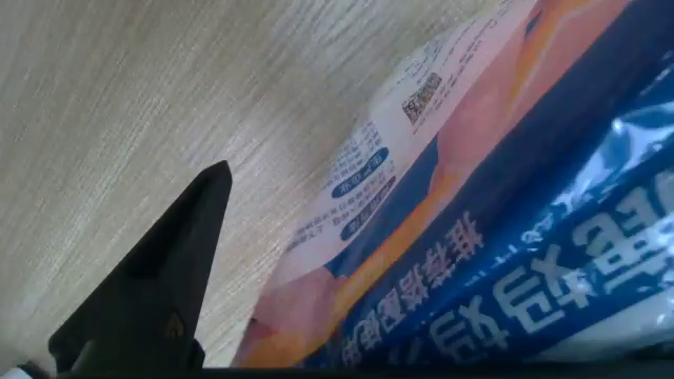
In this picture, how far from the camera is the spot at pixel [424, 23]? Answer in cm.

Estimated at 16.2cm.

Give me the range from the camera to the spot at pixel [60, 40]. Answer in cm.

It's roughly 20.3cm from the lens.

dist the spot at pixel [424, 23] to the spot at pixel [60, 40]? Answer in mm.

Around 211mm.

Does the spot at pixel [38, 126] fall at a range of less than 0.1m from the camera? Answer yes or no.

No

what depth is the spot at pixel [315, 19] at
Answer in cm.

17.1cm, roughly.

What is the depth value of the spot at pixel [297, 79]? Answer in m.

I'd say 0.181m.

